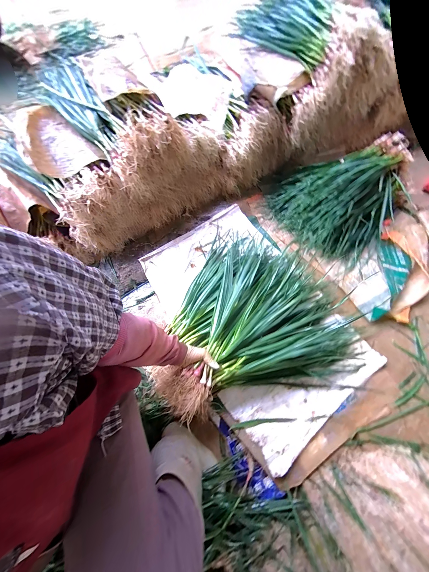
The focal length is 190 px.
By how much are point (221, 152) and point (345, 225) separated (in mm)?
570

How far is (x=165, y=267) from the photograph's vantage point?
2.711ft

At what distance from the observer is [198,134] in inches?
27.61

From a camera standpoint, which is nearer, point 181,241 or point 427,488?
point 427,488

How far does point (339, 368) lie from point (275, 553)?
0.481 meters

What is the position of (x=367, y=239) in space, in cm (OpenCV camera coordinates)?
(63.1, -19.2, 79.0)

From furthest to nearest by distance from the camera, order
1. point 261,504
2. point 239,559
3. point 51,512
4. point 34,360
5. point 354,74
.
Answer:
point 354,74 → point 261,504 → point 239,559 → point 51,512 → point 34,360

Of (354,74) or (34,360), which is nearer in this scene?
(34,360)

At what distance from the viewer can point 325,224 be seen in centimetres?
74.8

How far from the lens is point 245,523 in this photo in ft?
1.598

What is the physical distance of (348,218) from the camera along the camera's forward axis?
73.1 centimetres

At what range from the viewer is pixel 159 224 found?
0.881m

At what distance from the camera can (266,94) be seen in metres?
0.720

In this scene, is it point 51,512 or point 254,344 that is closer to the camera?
point 51,512

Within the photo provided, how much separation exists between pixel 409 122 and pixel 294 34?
0.738 m

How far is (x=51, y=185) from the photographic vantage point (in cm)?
70.5

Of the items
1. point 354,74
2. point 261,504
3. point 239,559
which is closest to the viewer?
point 239,559

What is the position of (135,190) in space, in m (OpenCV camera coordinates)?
(-0.287, -0.348, 0.693)

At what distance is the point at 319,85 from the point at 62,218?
106.3 centimetres

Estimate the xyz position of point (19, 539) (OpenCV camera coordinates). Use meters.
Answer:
(-0.160, 0.208, 0.157)

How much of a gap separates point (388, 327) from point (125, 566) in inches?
35.28

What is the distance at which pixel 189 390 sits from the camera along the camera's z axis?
19.10 inches

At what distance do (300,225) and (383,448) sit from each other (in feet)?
2.536
